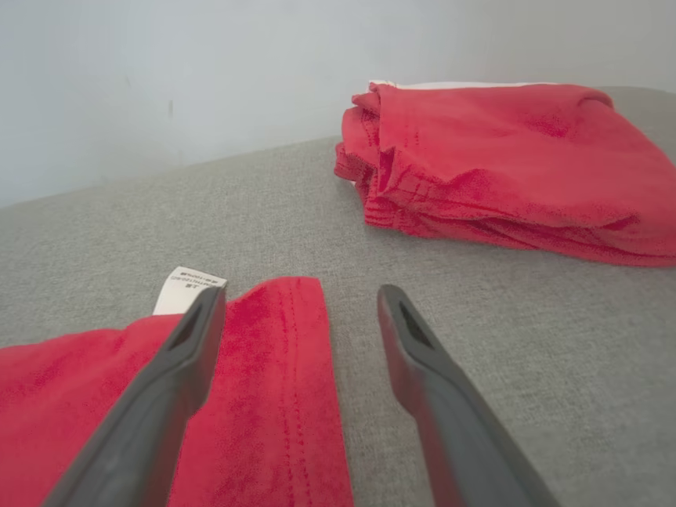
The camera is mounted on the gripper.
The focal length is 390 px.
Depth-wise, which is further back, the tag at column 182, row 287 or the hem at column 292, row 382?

The tag.

